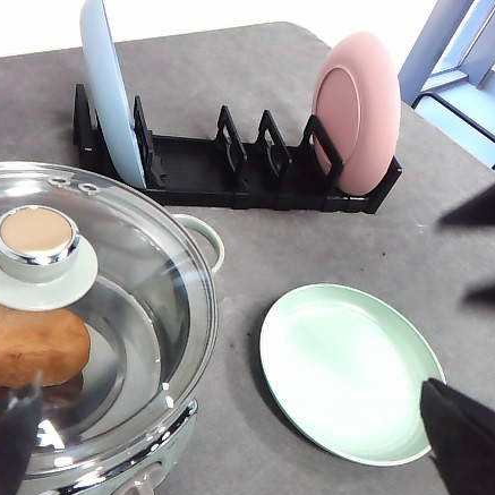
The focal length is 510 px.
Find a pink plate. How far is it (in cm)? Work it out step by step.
Pixel: (359, 108)
Opposite edges: (356, 33), (356, 195)
Span in pixels = 195 - 33 = 162 px
True span ≈ 19.5 cm
Depth = focal length * true span / span in pixels = 510 * 19.5 / 162 = 61.4 cm
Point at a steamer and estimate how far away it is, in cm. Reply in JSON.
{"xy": [105, 470], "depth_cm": 29.4}
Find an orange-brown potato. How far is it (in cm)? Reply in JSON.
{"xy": [18, 346], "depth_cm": 35.3}
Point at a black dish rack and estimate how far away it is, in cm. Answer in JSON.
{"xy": [236, 170], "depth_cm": 65.5}
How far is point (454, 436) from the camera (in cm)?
9.6
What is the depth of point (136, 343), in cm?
45.4
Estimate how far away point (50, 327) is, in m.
0.36
